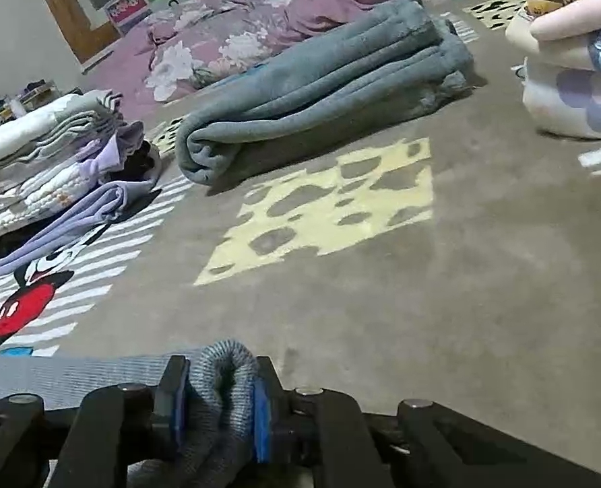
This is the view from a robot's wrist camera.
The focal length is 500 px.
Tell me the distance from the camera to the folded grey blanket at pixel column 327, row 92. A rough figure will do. 0.37 m
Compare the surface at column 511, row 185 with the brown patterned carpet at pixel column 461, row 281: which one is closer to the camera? the brown patterned carpet at pixel column 461, row 281
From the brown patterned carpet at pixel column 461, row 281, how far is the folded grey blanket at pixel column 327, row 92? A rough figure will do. 0.23 m
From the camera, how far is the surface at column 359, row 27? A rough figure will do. 0.40 m
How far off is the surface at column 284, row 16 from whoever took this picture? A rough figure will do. 1.24 m
